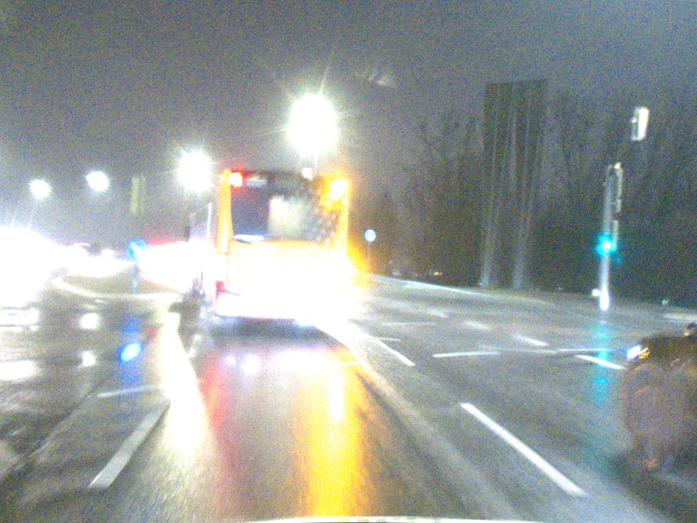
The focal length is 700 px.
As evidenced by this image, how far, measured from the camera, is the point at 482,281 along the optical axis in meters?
42.4

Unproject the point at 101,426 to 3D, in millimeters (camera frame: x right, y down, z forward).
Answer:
(-2220, 1407, 6341)

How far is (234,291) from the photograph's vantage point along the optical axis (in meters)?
12.7

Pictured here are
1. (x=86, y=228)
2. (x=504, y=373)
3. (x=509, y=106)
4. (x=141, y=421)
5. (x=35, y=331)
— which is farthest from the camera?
(x=509, y=106)

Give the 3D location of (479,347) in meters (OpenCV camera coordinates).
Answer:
(2.49, 1.55, 13.33)

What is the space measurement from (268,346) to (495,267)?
3158 centimetres

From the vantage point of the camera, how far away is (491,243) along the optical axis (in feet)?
139

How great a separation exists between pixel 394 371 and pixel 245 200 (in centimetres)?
452

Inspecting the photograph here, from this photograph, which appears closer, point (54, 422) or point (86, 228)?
point (54, 422)

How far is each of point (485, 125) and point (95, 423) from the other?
39.4 metres

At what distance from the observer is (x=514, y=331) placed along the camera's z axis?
16668mm

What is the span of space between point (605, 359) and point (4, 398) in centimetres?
887

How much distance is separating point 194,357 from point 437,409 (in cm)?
463

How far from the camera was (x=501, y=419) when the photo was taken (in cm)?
699

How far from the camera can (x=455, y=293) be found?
2915 cm

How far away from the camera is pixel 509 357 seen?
11763 millimetres

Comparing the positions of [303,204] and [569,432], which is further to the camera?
[303,204]

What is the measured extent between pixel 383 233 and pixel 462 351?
29619mm

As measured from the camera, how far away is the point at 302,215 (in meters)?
12.9

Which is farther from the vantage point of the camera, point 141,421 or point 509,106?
point 509,106

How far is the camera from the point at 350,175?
13121 mm

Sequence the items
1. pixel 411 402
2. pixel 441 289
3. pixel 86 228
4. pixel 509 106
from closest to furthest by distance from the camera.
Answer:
pixel 411 402
pixel 86 228
pixel 441 289
pixel 509 106

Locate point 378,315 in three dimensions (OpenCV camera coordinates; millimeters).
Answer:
(810, 1379, 18772)
